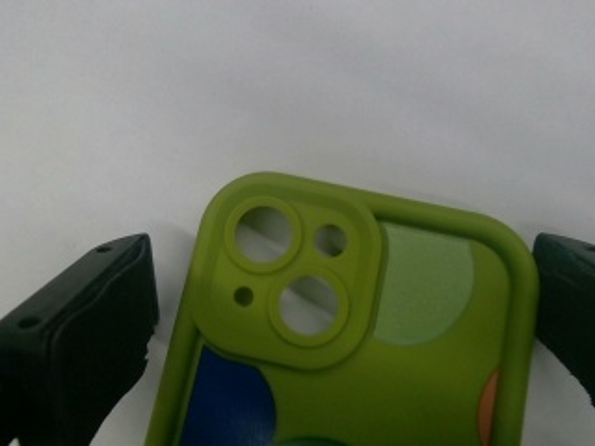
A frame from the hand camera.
How far from the camera would you say the spot at pixel x=144, y=34 is in mm? Return JSON.
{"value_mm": 114}
Give the depth of the spot at pixel x=47, y=86 relative to the camera. In mm, please. Return JSON.
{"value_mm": 113}
distance camera the spot at pixel x=123, y=355
In mm, please. Return JSON.
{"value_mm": 73}
